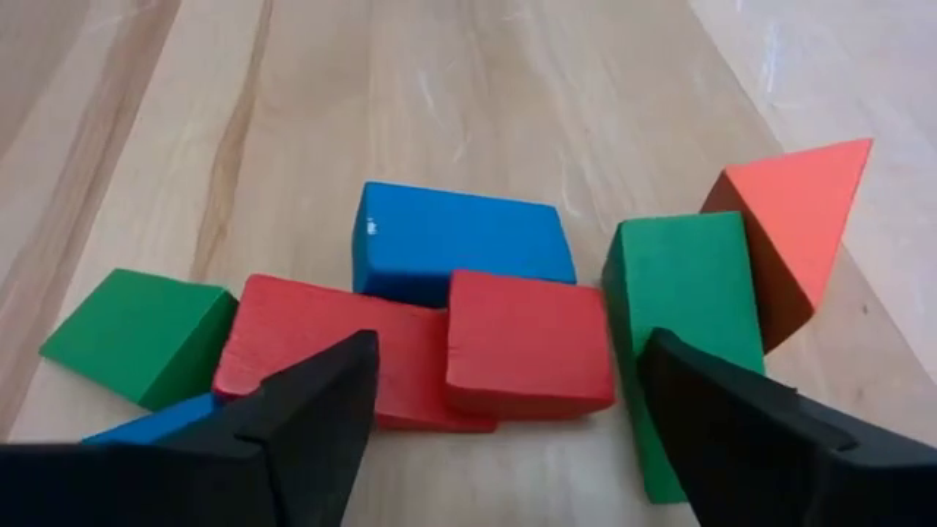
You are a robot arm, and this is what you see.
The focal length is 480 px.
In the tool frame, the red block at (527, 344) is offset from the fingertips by 0.002 metres to the right, 0.002 metres up and 0.003 metres back.
